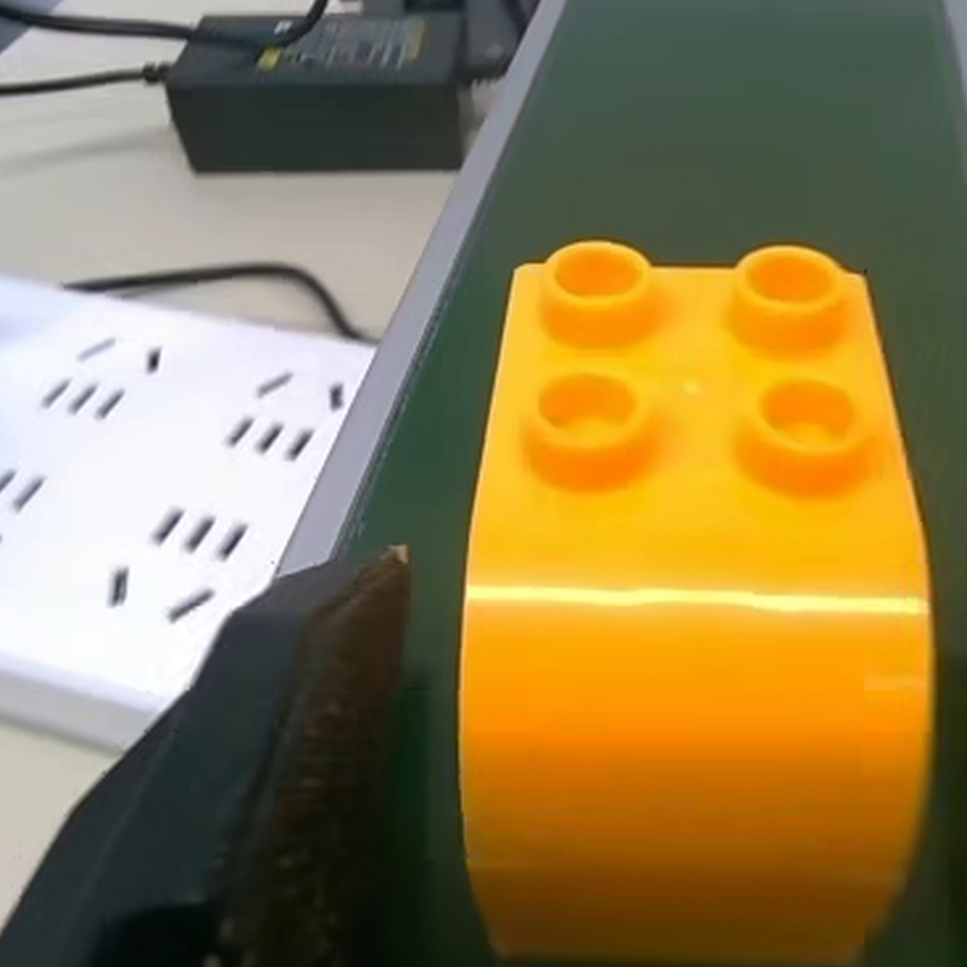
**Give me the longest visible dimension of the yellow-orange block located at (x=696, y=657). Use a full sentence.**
Based on the photo, the length of the yellow-orange block located at (x=696, y=657) is estimated at 6.2 cm.

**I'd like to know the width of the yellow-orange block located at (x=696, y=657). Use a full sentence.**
The real-world width of the yellow-orange block located at (x=696, y=657) is close to 3.2 cm.

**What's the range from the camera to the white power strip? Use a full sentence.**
The white power strip is at a depth of 18.2 cm.

